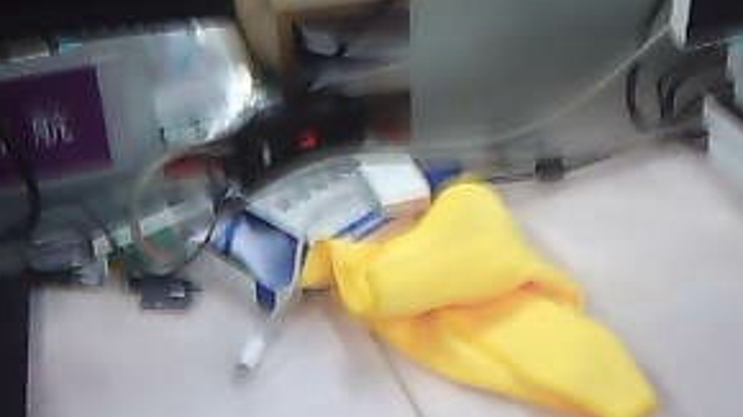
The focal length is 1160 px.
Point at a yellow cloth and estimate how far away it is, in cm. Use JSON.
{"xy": [454, 290], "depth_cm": 72.8}
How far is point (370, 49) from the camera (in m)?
0.931
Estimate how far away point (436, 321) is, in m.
0.750
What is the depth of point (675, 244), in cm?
84.6
